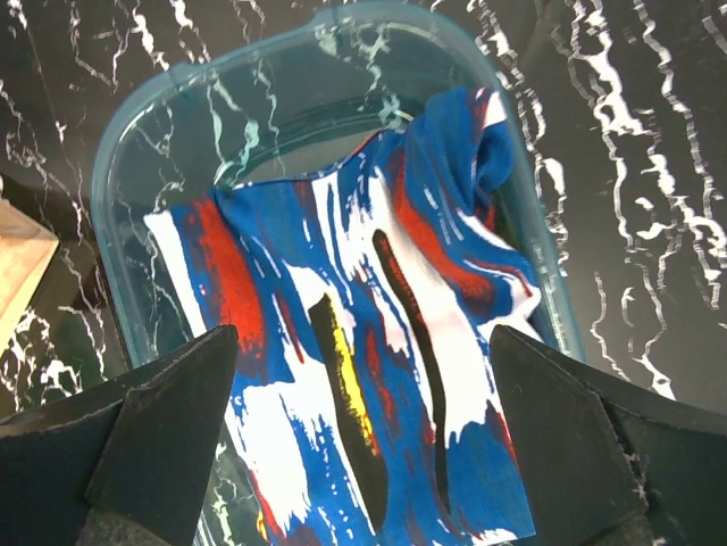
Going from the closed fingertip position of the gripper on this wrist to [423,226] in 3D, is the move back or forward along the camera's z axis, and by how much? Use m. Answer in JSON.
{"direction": "forward", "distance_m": 0.104}

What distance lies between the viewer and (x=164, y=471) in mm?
96

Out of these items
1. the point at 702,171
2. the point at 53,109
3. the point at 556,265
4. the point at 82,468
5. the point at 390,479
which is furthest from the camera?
the point at 53,109

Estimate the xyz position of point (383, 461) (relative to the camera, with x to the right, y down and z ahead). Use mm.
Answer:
(9, 110, 268)

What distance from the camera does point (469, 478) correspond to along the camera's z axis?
0.241 meters

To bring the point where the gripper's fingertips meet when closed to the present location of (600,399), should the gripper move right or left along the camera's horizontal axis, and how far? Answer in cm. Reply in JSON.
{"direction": "right", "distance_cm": 4.6}

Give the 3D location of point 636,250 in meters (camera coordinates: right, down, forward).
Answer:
(0.190, -0.019, 0.312)

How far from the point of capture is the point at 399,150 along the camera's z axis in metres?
0.265

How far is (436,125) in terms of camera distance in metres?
0.221

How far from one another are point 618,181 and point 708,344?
131mm

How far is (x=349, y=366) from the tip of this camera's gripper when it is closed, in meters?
0.136

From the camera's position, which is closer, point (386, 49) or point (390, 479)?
point (390, 479)

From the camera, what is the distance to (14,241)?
31.9cm

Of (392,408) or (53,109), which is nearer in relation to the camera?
(392,408)

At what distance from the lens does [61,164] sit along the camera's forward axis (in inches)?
14.02

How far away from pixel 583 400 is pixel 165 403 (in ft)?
0.285

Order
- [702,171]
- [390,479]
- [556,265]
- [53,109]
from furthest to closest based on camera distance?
[53,109] → [702,171] → [390,479] → [556,265]

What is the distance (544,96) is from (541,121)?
1.8 centimetres

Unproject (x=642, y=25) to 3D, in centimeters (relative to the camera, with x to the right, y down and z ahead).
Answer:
(19.0, -17.4, 30.4)

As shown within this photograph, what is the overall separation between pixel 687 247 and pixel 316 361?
269 mm

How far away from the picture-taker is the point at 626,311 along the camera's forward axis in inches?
12.38

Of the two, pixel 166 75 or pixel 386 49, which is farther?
pixel 386 49

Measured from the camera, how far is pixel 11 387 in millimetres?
372

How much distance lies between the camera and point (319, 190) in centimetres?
27.6

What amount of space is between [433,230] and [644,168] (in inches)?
6.89

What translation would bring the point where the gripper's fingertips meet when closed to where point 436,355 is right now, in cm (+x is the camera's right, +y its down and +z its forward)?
(4.4, 2.8, 12.3)

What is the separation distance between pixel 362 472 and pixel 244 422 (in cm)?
7.7
